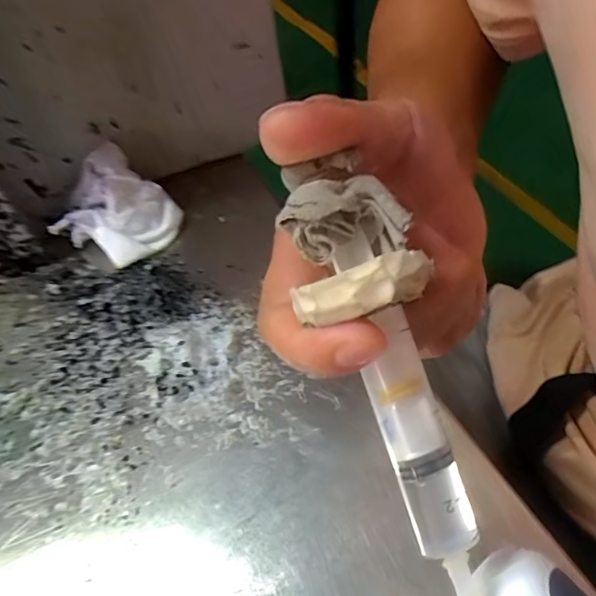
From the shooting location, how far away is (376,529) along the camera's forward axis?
227mm

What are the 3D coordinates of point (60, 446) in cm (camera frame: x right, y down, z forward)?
(-11.9, 7.9, 28.1)

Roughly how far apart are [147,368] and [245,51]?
22.6cm

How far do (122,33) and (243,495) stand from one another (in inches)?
10.85

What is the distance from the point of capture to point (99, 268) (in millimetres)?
364

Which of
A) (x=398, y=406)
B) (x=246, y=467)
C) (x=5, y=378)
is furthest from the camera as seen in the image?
(x=5, y=378)

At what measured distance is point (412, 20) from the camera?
295mm

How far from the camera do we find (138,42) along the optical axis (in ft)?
1.149

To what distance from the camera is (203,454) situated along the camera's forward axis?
26.7 centimetres

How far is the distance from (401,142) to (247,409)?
17.3cm

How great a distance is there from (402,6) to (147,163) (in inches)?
8.11

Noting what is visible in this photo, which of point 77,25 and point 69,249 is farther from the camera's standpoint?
point 69,249

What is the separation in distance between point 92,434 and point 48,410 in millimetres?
31

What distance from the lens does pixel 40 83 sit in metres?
0.345

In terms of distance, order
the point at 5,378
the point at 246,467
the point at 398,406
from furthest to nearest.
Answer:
1. the point at 5,378
2. the point at 246,467
3. the point at 398,406

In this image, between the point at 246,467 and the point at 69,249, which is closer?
the point at 246,467

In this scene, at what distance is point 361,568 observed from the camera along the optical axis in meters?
0.219

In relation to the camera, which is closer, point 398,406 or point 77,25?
point 398,406

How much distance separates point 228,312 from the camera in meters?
0.327

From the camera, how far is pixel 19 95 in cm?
34.4

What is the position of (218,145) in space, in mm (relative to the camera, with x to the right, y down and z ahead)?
(-54, -111, 419)

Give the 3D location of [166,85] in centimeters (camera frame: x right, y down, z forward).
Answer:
(-8.0, -13.4, 37.3)

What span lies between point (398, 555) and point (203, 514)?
9.5cm
